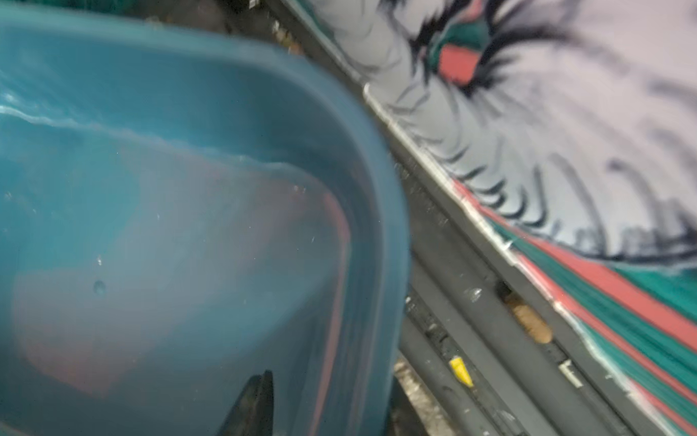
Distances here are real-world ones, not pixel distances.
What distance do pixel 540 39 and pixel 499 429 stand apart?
16.8 cm

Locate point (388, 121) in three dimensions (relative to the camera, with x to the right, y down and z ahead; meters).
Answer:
(0.023, -0.054, 0.204)

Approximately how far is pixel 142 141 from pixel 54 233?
0.05 meters

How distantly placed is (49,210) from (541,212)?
20.8 centimetres

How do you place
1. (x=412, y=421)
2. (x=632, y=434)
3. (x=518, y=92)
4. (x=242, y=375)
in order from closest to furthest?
(x=412, y=421) → (x=518, y=92) → (x=242, y=375) → (x=632, y=434)

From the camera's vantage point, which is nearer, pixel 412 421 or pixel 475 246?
pixel 412 421

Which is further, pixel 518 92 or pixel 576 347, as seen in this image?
pixel 576 347

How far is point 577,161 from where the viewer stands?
108mm

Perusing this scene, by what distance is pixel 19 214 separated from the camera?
139 millimetres

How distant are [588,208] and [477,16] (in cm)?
6.8

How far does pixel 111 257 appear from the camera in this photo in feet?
0.45

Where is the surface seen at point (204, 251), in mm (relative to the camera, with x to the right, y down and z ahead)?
(-60, 13, 138)

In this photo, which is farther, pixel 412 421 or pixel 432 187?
pixel 432 187

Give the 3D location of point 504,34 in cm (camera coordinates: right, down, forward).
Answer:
(4.2, -4.7, 9.6)

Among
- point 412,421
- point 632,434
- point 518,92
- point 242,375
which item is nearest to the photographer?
point 412,421

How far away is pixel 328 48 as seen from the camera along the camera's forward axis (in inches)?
8.04

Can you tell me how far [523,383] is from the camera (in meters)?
0.18

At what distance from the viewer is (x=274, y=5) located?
208mm

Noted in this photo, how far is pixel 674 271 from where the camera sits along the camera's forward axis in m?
0.11

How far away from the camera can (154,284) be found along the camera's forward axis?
5.41 inches

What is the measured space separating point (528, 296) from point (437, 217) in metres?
0.06

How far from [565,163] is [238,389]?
13.6 cm

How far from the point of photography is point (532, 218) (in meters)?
0.15
